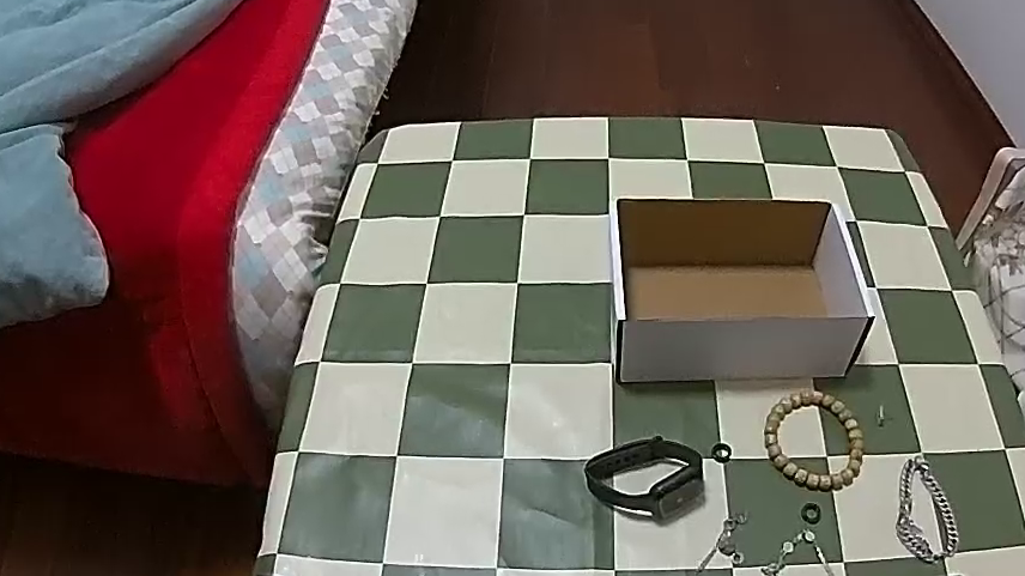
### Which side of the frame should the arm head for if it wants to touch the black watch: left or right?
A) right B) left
A)

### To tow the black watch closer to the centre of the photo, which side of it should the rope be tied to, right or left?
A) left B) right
A)

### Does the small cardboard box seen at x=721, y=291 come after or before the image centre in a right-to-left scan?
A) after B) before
B)

